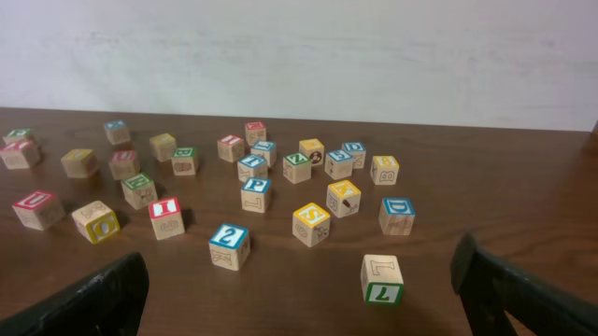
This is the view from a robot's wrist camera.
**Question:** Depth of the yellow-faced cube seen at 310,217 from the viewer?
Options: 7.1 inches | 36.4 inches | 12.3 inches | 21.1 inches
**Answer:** 12.3 inches

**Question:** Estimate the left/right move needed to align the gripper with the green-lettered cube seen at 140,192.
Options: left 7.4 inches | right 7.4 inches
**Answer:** left 7.4 inches

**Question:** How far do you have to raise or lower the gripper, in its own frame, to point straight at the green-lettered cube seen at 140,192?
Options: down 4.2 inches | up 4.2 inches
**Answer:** down 4.2 inches

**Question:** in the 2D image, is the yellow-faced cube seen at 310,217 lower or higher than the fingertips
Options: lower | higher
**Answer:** higher

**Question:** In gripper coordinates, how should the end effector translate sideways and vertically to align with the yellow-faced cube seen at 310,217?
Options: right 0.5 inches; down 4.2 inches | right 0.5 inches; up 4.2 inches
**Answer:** right 0.5 inches; down 4.2 inches

